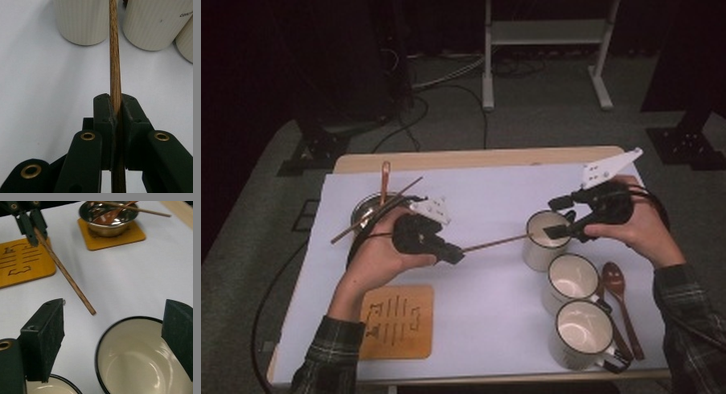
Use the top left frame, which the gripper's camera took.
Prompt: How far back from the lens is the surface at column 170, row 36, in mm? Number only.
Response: 245

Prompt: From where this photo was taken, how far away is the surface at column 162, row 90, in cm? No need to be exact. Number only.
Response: 25

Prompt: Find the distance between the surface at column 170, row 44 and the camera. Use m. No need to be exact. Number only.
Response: 0.28

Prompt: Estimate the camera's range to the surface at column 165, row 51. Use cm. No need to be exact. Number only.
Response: 28

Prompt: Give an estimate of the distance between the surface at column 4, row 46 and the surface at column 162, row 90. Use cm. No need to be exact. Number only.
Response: 24

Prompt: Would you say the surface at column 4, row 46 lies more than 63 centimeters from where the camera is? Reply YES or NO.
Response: NO.

